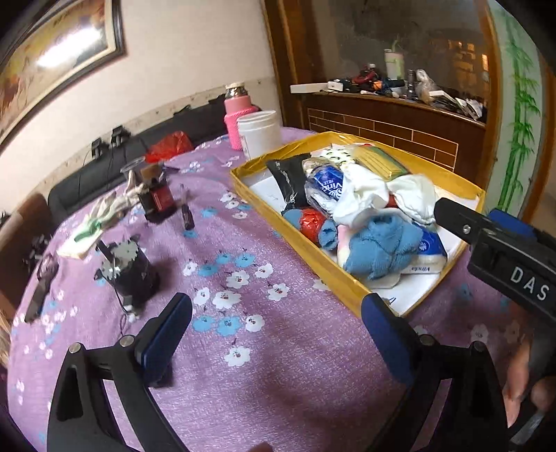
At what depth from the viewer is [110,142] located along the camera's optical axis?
1.129 meters

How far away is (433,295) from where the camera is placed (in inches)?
5.97

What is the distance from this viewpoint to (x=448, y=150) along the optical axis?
576 millimetres

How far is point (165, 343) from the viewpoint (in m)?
0.074

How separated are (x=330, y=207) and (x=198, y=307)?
163mm

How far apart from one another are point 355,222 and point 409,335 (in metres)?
0.086

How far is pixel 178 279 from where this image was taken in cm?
22.2

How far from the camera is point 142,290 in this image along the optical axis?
0.197 metres

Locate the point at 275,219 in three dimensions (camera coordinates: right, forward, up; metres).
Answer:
(-0.001, 0.228, 0.016)

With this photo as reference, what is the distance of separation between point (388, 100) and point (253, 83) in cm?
127.7

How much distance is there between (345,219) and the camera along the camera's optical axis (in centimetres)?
14.6

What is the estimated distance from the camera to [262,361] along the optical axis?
145 mm

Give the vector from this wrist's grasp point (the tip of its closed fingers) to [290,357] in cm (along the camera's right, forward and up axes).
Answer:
(1.0, 1.3, -5.9)

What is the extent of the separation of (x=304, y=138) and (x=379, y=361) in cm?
37.7

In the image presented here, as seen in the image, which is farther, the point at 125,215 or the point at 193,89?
the point at 193,89

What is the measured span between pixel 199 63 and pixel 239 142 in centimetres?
138.7

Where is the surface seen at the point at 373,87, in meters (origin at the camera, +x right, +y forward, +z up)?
(0.463, 0.772, 0.701)

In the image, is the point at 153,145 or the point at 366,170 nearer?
the point at 366,170

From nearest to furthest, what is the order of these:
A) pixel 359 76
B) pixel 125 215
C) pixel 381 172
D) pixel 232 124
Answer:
pixel 381 172 < pixel 125 215 < pixel 232 124 < pixel 359 76

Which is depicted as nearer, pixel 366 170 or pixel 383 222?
pixel 383 222

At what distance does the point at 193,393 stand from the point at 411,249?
0.647ft

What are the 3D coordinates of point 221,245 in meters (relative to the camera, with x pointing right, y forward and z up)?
(-0.068, 0.257, -0.014)

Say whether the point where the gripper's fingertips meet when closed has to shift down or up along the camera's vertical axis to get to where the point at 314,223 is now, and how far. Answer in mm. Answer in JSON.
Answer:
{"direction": "up", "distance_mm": 45}

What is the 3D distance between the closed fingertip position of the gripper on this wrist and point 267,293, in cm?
6.8

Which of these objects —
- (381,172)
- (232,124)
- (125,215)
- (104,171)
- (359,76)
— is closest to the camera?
(381,172)

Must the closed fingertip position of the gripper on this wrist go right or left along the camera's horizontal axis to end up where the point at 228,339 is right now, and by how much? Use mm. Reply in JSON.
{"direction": "left", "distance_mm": 41}

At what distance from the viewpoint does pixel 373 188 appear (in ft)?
0.564
